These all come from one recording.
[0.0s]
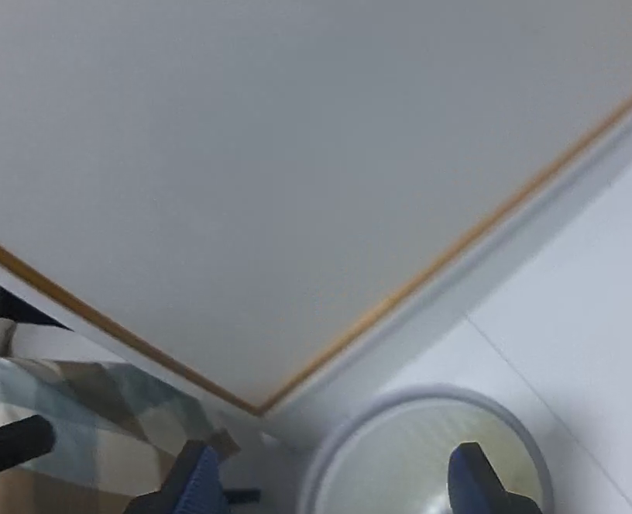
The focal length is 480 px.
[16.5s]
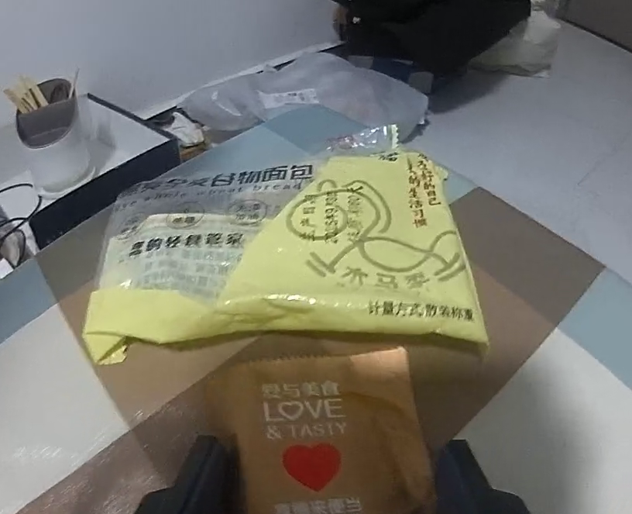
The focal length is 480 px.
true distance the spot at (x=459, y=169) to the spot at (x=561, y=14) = 1637 mm
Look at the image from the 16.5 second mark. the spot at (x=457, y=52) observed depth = 887 mm
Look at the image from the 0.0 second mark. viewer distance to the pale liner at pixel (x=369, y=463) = 388 mm
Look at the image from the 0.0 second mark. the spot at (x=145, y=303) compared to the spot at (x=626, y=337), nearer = the spot at (x=145, y=303)
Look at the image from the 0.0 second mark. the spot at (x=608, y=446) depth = 428 mm
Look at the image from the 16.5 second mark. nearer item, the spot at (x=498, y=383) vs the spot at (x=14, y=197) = the spot at (x=498, y=383)
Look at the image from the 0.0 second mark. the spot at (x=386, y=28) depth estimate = 360 mm
